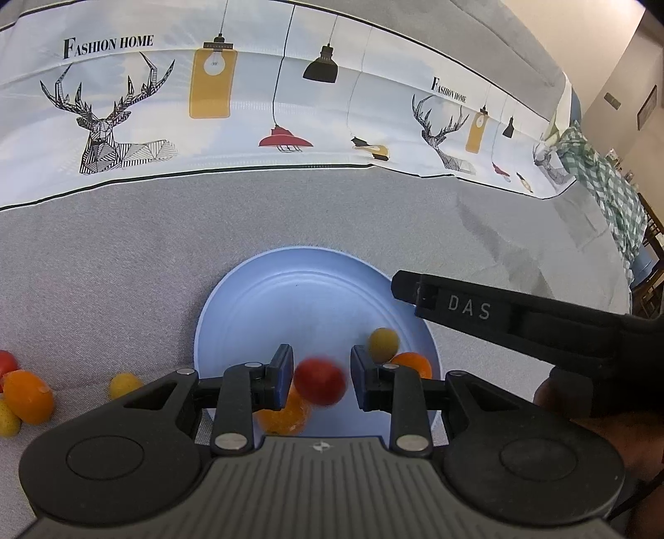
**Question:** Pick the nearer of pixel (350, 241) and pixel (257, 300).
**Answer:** pixel (257, 300)

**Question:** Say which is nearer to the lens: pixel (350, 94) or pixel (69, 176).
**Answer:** pixel (69, 176)

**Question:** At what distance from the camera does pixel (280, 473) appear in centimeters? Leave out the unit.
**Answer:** 5.2

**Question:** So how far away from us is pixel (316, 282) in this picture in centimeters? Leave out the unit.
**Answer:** 27.6

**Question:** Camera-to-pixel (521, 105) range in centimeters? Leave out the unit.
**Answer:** 66.6

